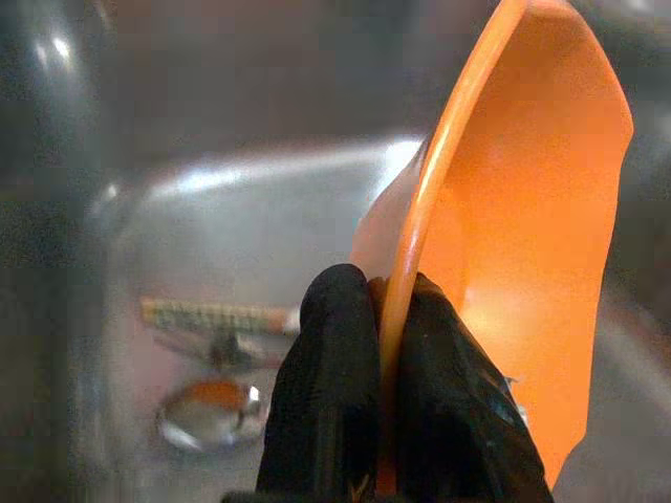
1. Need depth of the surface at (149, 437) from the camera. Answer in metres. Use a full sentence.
From the lens, the surface at (149, 437) is about 0.197 m away.
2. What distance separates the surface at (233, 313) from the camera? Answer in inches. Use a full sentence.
The distance between the lens and the surface at (233, 313) is 9.9 in.
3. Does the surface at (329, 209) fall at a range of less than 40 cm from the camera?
Yes.
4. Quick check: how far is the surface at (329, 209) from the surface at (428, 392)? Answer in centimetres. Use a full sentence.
From the surface at (329, 209) to the surface at (428, 392) it is 25.8 cm.
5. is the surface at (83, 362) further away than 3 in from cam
Yes.
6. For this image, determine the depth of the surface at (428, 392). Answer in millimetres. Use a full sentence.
The estimated depth of the surface at (428, 392) from the camera is 61 mm.
